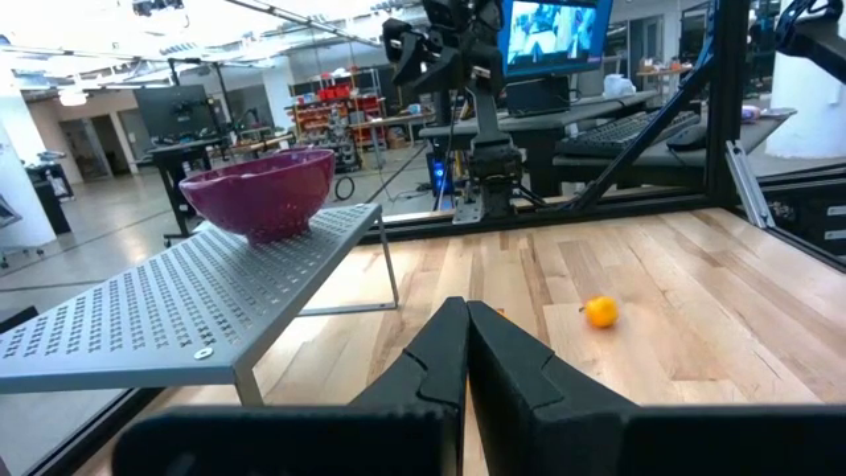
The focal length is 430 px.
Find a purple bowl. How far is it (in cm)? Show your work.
Position in the image: (259, 197)
Edges: (204, 216), (331, 182)
Span in the image = √((331 - 204)² + (216 - 182)²) = 131 px
True span ≈ 12.2 cm
Depth = focal length × true span / span in the image = 430 × 12.2 / 131 = 40.0 cm
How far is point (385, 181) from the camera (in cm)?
382.1
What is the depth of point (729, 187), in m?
0.663
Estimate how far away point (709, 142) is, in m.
0.677
